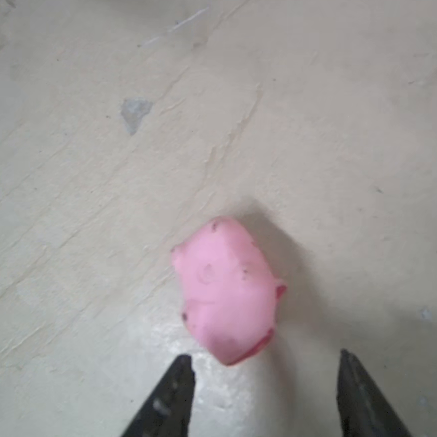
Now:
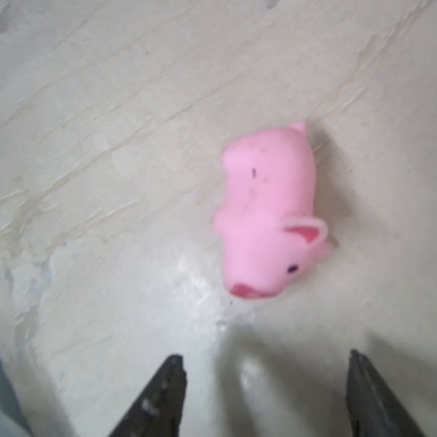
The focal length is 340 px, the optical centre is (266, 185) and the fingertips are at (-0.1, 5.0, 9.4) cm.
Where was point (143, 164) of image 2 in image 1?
[44, 291]
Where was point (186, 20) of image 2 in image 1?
[65, 154]
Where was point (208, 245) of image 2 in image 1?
[107, 354]
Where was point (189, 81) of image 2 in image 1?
[74, 209]
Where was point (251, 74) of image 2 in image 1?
[124, 194]
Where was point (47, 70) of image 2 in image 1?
out of view
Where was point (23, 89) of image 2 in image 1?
out of view
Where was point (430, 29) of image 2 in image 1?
[254, 136]
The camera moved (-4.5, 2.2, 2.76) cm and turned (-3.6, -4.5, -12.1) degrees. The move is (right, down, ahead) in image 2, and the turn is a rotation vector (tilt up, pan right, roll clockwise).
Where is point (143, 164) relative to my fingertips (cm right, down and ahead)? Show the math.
Match in image 1: (44, 291)
Lens distortion: small
With the camera's turn undone = (44, 291) rotated by (3.6, 4.5, 12.1) degrees = (69, 221)
Shift in x = 69 - 143 = -74 px
Pixels from centre = 69 - 266 = -197 px
Depth = (focal length * move right - pixels from centre * move ahead) / shift = (340 * (-4.5) - (-197) * 2.76) / (-74) = (-1530 - (-543.72)) / (-74) = -986.28 / (-74) = 13.3 cm
Right of the camera = (x - centre x) * depth / focal length = (143 - 266) * 13.3 / 340 = -4.8 cm
Down from the camera = (y - centre y) * depth / focal length = (164 - 185) * 13.3 / 340 = -0.8 cm
From the fingertips = (right, down, depth) - fingertips = (-4.8, -0.8, 13.3) - (-0.1, 5.0, 9.4) = (-4.7, -5.8, 3.9) cm
Between the fingers? no
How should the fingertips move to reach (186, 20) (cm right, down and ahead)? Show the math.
Match in image 1: (65, 154)
Lens distortion: small, but non-square pixels can throw off triangulation
Depth by eye ≈ 14.4 cm
Right of the camera ≈ -3.4 cm
Down from the camera ≈ -6.5 cm
From the fingertips = (right, down, depth) - fingertips = (-3.4, -6.5, 14.4) - (-0.1, 5.0, 9.4) = (-3.3, -11.5, 5.0) cm
Between the fingers? no
